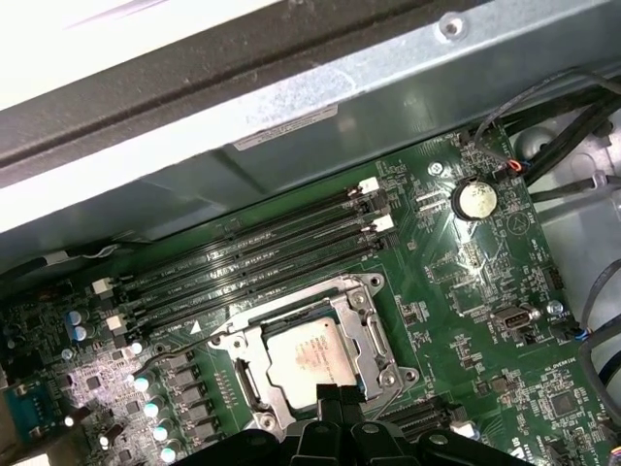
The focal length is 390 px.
What is the depth value of the lowered cpu cover @ (374, 338)? -> About 8.1 in.
distance camera pixel (574, 381) -> About 8.2 in.
So how far away from us is pixel (408, 164) in this picture? -> About 8.3 in.
Checking: how far is the lowered cpu cover @ (374, 338) from pixel (329, 420)? -> About 3.4 in.
does pixel (551, 247) sit further than 20 in away from the lens
Return a boolean. -> False
